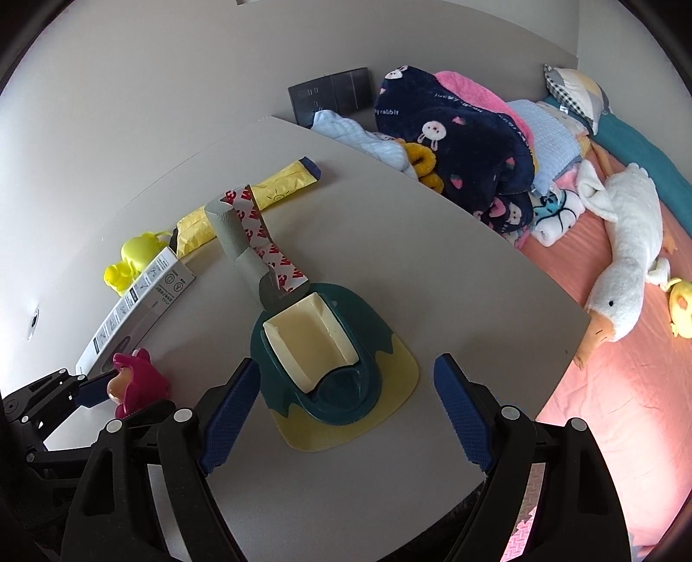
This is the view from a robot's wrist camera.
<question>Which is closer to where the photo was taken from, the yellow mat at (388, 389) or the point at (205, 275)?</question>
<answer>The yellow mat at (388, 389).</answer>
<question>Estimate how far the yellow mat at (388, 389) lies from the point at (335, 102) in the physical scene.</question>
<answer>~48.7 centimeters.</answer>
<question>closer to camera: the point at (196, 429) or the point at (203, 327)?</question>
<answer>The point at (196, 429).</answer>
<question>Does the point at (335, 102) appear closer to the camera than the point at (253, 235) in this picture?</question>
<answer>No.</answer>
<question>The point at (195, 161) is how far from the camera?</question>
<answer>~31.5 centimeters.</answer>
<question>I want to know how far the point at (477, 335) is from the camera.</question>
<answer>~13.7 centimeters.</answer>
